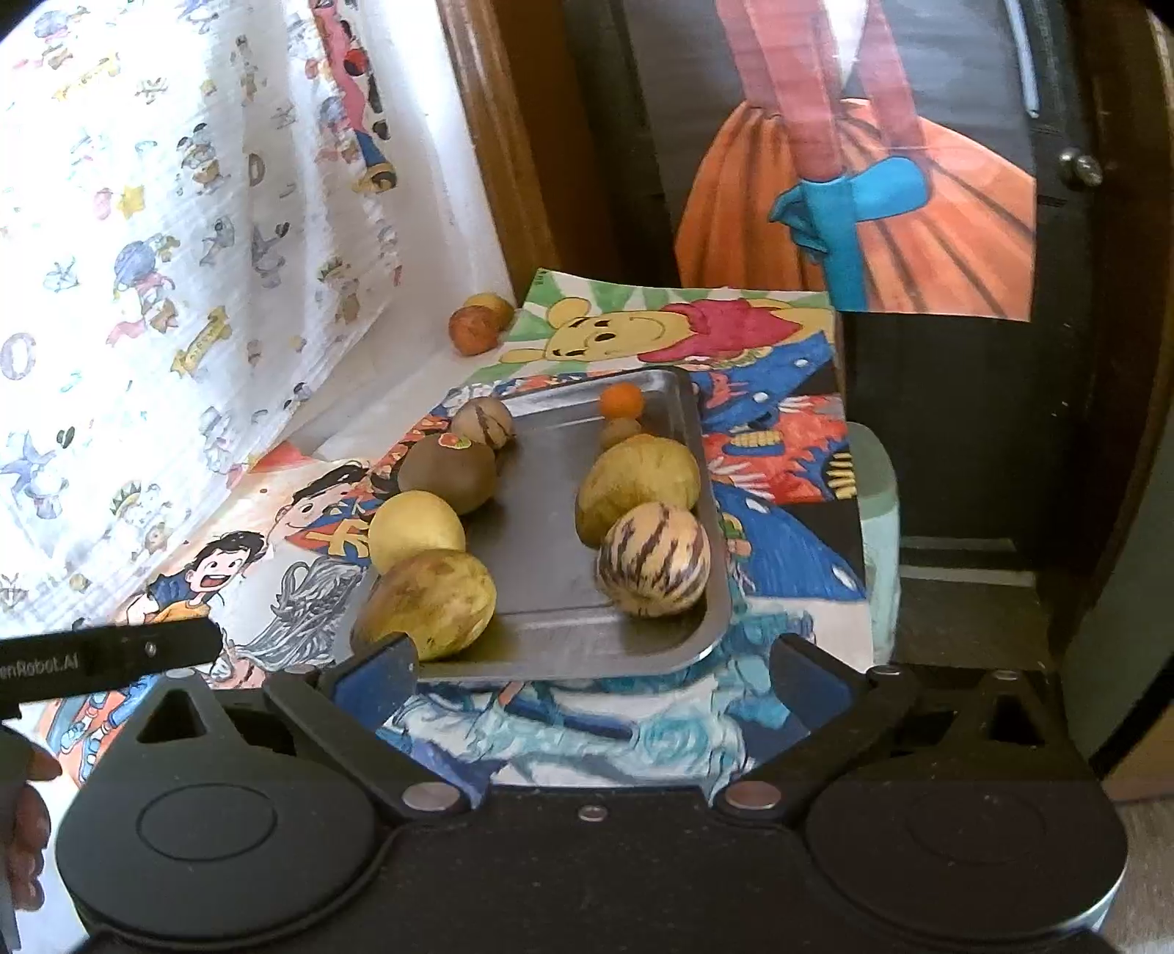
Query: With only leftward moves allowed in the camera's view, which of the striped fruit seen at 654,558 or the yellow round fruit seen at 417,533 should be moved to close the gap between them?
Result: the striped fruit
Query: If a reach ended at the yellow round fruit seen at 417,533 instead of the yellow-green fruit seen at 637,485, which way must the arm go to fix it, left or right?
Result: right
